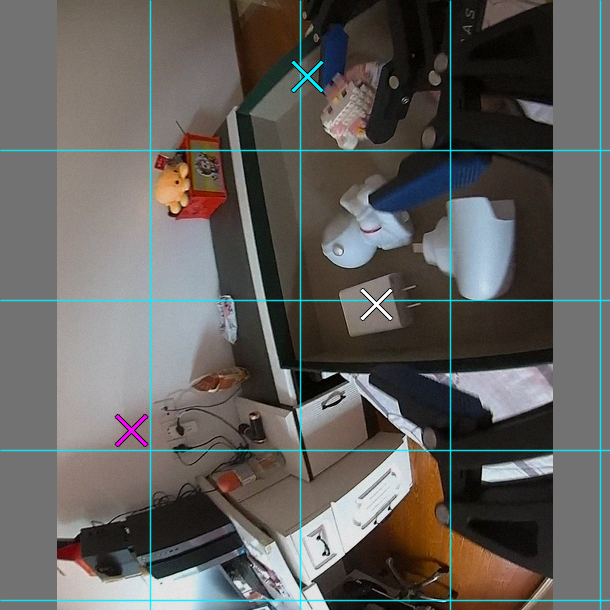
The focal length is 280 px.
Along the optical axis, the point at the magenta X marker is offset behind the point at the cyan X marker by 25 inches.
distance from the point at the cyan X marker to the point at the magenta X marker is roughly 45 inches
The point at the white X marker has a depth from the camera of 8 inches.
